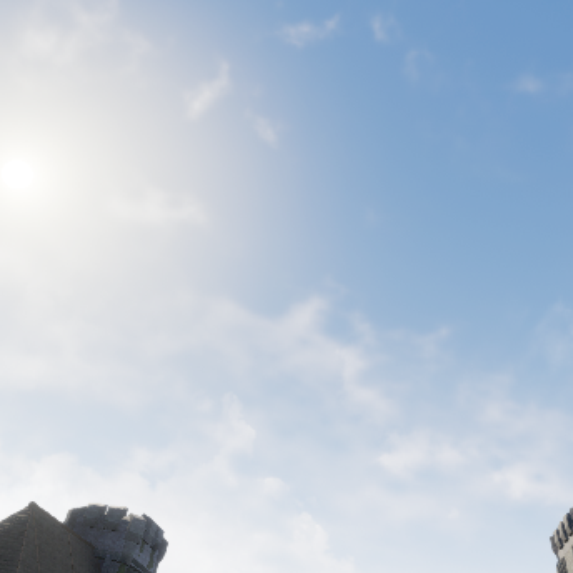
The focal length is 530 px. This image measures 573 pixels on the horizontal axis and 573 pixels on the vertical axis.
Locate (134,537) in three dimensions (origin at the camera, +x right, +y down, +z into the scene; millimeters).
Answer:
(-14048, 22296, 48870)

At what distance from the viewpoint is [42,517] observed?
4082 centimetres

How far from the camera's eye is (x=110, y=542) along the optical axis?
160ft

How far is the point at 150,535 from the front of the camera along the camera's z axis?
167 ft

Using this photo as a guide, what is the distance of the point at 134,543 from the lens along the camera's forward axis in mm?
48787

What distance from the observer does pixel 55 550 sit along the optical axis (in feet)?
134

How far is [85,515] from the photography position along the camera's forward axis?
50.0 metres

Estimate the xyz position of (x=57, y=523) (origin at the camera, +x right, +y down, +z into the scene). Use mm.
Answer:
(-18601, 18788, 43009)

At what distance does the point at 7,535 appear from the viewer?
121 ft

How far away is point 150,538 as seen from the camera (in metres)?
51.2

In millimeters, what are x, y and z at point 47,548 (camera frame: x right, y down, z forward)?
(-17821, 19086, 39595)

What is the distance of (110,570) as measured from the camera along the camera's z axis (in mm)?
47747
